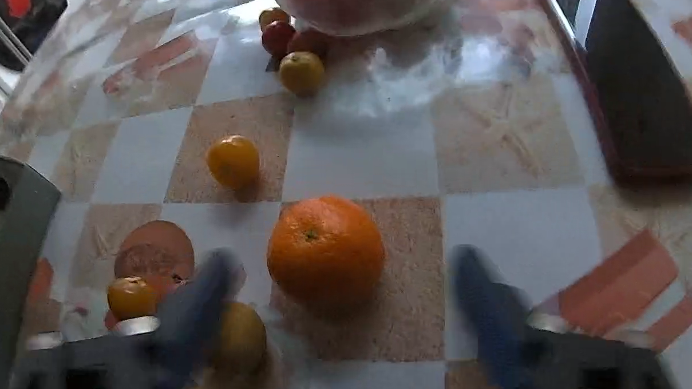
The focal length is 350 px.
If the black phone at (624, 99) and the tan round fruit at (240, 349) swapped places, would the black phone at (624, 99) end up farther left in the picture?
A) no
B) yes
B
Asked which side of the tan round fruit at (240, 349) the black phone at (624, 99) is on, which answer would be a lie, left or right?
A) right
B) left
B
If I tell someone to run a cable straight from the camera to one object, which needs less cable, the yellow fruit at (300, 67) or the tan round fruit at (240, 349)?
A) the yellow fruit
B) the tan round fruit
B
